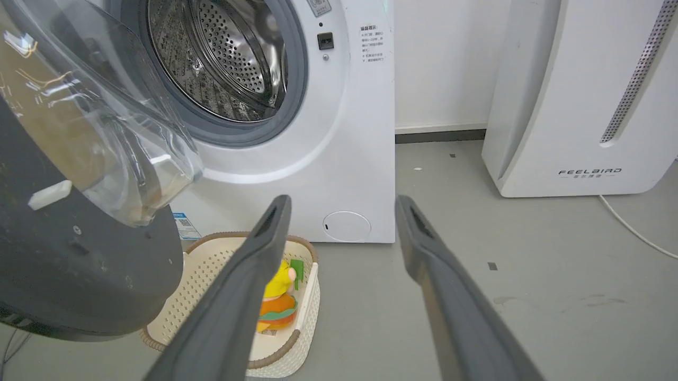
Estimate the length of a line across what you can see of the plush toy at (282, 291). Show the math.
Real size ≈ 12.6 cm
Endpoints: (274, 329), (288, 264)
Size in the image = √((288 - 274)² + (329 - 264)²) = 66 px
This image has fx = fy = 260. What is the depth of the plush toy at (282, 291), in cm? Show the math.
Depth = focal length · real size / size in the image = 260 · 12.6 / 66 = 49.6 cm
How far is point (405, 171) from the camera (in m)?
0.893
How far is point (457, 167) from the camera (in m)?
0.865
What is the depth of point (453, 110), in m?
0.906
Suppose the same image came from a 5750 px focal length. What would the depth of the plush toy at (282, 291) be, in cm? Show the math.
Depth = focal length · real size / size in the image = 5750 · 12.6 / 66 = 1097.7 cm
